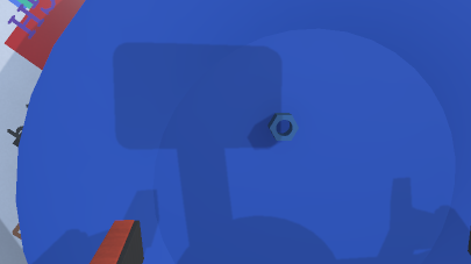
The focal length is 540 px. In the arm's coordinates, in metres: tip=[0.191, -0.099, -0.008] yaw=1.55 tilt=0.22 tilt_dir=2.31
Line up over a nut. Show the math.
Nut: at (291, 129)
Spot straight below the gripper: (264, 166)
Gap right in the picture ≈ 0.010 m
Gap up in the picture ≈ 0.014 m
Picture right, in the arm's axes = (cos(yaw), sin(yaw)) = (cos(1.55), sin(1.55)) = (0.021, 1.000)
Picture up, in the arm's axes = (-sin(yaw), cos(yaw)) = (-1.000, 0.021)
Move = gap right × picture right + gap up × picture up = 0.010 × (0.021, 1.000) + 0.014 × (-1.000, 0.021) = (-0.014, 0.010) m
Target = tip + move = (0.191, -0.099) + (-0.014, 0.010) = (0.177, -0.089) m
Length of the move = √((-0.014)² + 0.010²) = 0.017 m
Lined up already (within 0.02 m)? 0.017 < 0.02, so yes
